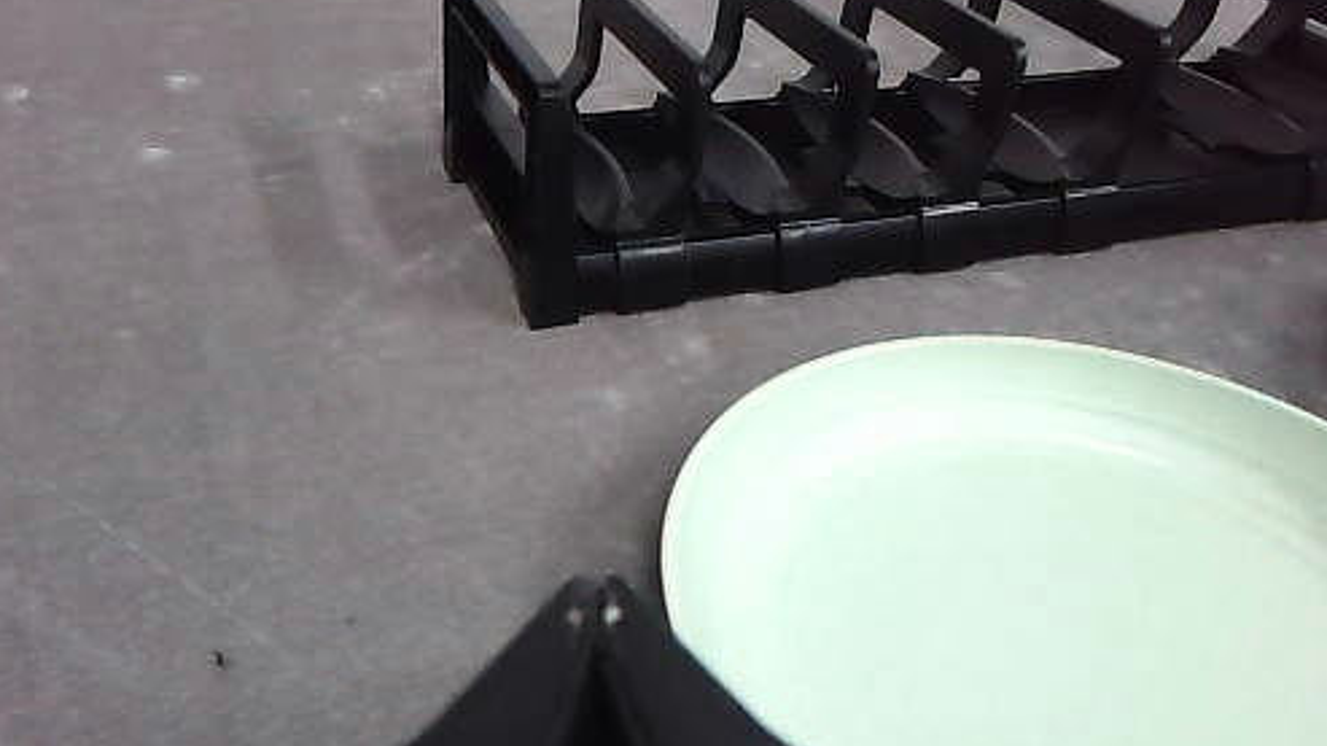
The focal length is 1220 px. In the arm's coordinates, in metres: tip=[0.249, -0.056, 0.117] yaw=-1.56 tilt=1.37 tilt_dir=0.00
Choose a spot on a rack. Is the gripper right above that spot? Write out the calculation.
Rack: at (924, 127)
Going straight down, the gripper lands: below the picture
Error right in the picture ≈ 0.135 m
Error up in the picture ≈ 0.365 m
Picture right, in the arm's axes = (cos(yaw), sin(yaw)) = (cos(-1.56), sin(-1.56)) = (0.011, -1.000)
Picture up, in the arm's axes = (-sin(yaw), cos(yaw)) = (1.000, 0.011)
Move = error right × picture right + error up × picture up = 0.135 × (0.011, -1.000) + 0.365 × (1.000, 0.011) = (0.366, -0.131) m
Target = tip + move = (0.249, -0.056) + (0.366, -0.131) = (0.615, -0.187) m
Length of the move = √(0.366² + (-0.131)²) = 0.389 m
Lined up (within 0.02 m)? 0.389 ≥ 0.02, so no
